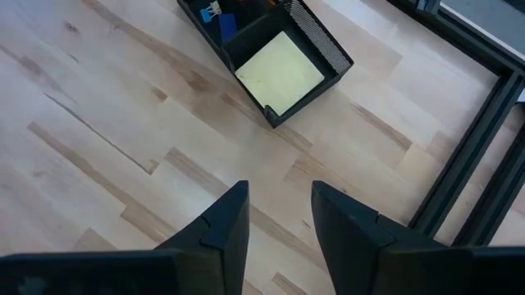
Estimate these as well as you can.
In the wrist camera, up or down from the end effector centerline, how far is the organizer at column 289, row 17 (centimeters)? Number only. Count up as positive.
+8.8
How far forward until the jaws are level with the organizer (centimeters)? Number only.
26.1
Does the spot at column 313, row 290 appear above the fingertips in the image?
no
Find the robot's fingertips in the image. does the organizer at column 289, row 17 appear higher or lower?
higher
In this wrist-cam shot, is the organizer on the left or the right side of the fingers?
right
